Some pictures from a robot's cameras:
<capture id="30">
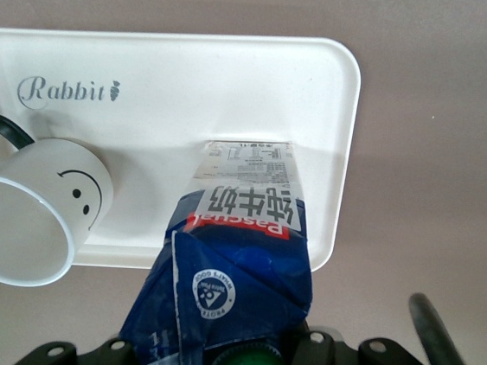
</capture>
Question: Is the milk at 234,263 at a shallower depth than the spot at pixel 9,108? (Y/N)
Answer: Y

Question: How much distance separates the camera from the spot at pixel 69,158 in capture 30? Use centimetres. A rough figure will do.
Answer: approximately 27 cm

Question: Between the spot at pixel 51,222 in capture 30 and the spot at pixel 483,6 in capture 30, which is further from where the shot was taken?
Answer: the spot at pixel 51,222 in capture 30

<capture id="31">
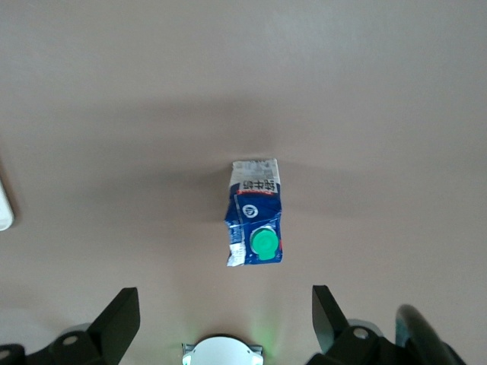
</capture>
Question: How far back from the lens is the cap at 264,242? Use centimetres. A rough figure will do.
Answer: approximately 34 cm

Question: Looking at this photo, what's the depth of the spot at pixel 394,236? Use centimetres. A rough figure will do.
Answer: approximately 55 cm

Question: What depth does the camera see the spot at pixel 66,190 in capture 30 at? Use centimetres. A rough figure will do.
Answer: approximately 24 cm

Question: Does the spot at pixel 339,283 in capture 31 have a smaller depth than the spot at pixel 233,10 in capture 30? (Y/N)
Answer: N

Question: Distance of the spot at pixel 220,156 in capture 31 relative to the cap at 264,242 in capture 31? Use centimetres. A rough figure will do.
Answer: approximately 21 cm

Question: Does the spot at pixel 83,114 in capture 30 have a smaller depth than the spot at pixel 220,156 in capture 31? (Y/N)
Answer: Y

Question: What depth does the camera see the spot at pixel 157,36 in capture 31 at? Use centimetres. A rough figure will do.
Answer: approximately 44 cm

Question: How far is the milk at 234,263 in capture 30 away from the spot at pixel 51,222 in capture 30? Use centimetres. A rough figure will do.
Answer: approximately 24 cm

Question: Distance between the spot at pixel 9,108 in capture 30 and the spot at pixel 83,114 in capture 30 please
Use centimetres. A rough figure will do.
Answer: approximately 6 cm

